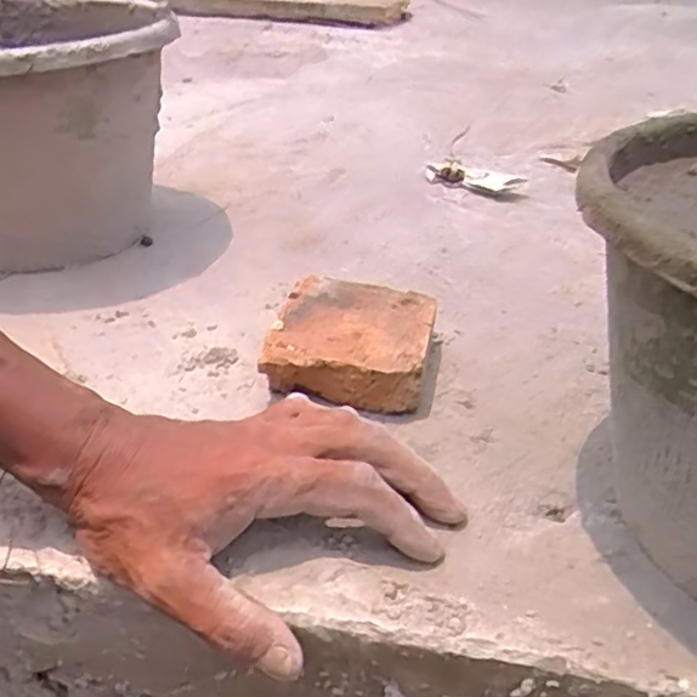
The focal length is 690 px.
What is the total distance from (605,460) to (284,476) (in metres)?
0.195

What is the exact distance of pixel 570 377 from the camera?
448mm

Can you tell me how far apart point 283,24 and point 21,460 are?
1.349 meters

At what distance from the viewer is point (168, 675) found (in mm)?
345

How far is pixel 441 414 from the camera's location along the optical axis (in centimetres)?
41.3

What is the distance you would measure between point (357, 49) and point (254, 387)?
3.547 ft

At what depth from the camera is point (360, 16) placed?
4.604 ft

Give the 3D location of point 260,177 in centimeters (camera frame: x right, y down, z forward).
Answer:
(-9.2, -17.8, 71.6)

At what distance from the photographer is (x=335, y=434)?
1.074 ft

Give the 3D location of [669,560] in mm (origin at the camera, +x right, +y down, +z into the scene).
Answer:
(147, 97, 314)

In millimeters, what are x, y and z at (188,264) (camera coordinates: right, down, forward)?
(-132, -70, 567)

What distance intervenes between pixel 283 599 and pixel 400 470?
79 mm

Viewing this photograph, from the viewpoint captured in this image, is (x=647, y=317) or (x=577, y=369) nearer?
(x=647, y=317)

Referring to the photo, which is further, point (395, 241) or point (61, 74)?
point (395, 241)

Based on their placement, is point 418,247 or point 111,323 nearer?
point 111,323

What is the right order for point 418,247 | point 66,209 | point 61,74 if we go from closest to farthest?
1. point 61,74
2. point 66,209
3. point 418,247

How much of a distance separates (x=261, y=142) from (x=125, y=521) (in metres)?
0.606

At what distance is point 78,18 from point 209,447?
1.602 feet

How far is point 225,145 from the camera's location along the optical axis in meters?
0.805

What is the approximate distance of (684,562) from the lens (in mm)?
306

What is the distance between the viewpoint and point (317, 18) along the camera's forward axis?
56.86 inches

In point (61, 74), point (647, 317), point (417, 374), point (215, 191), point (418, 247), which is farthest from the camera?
point (215, 191)

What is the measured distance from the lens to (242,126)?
2.806 feet
